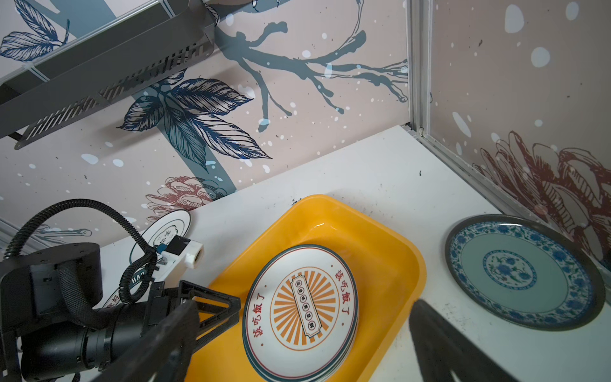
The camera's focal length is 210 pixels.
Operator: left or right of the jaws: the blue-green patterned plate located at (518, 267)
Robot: right
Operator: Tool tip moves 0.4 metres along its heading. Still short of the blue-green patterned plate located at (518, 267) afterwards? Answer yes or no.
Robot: no
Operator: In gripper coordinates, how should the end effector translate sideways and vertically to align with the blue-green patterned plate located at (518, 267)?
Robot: 0.291 metres to the right, 0.131 metres down
